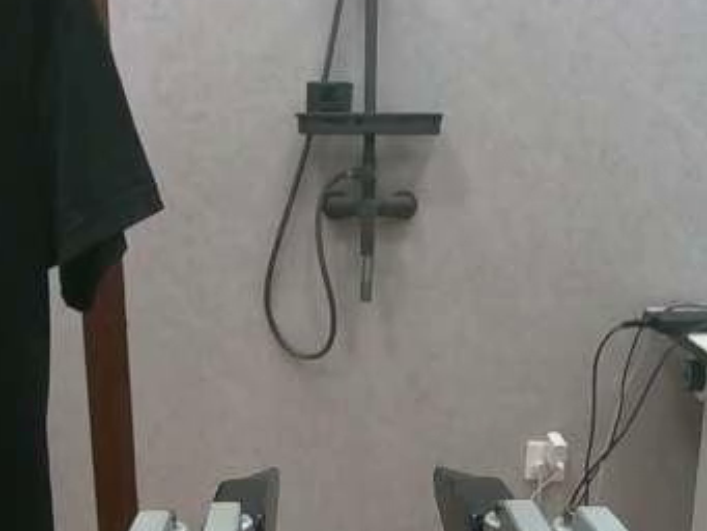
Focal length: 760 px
Question: Could you estimate how far the spot at (73, 527) is from the camera?
Answer: 5.8 ft

Question: Could you estimate how far the spot at (625, 440) is from the camera?
Answer: 5.6 ft

Question: Could you estimate how far the spot at (160, 287) is from the camera?
Answer: 5.5 ft

